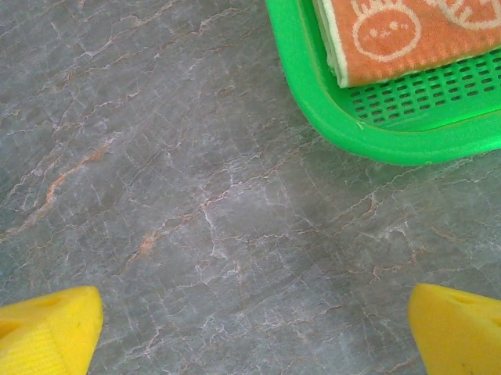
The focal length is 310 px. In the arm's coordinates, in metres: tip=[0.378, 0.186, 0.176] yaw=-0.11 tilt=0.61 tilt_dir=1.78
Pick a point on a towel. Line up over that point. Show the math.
Towel: at (378, 41)
Where the gripper would land: (296, 251)
Offset right in the image ≈ 0.066 m
Offset up in the image ≈ 0.159 m
Image right, in the arm's axes = (cos(yaw), sin(yaw)) = (cos(-0.11), sin(-0.11)) = (0.994, -0.110)
Image up, in the arm's axes = (-sin(yaw), cos(yaw)) = (0.110, 0.994)
Move = offset right × image right + offset up × image up = 0.066 × (0.994, -0.110) + 0.159 × (0.110, 0.994) = (0.083, 0.151) m
Goal = tip + move = (0.378, 0.186) + (0.083, 0.151) = (0.461, 0.337) m
Distance to move = √(0.083² + 0.151²) = 0.172 m
Lined up before moving (within 0.02 m)? 0.172 ≥ 0.02, so no
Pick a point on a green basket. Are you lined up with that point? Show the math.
Green basket: at (437, 115)
Where the gripper would land: (296, 251)
Offset right in the image ≈ 0.110 m
Offset up in the image ≈ 0.106 m
Image right, in the arm's axes = (cos(yaw), sin(yaw)) = (cos(-0.11), sin(-0.11)) = (0.994, -0.110)
Image up, in the arm's axes = (-sin(yaw), cos(yaw)) = (0.110, 0.994)
Move = offset right × image right + offset up × image up = 0.110 × (0.994, -0.110) + 0.106 × (0.110, 0.994) = (0.121, 0.093) m
Goal = tip + move = (0.378, 0.186) + (0.121, 0.093) = (0.499, 0.279) m
Distance to move = √(0.121² + 0.093²) = 0.153 m
Lined up (within 0.02 m)? 0.153 ≥ 0.02, so no
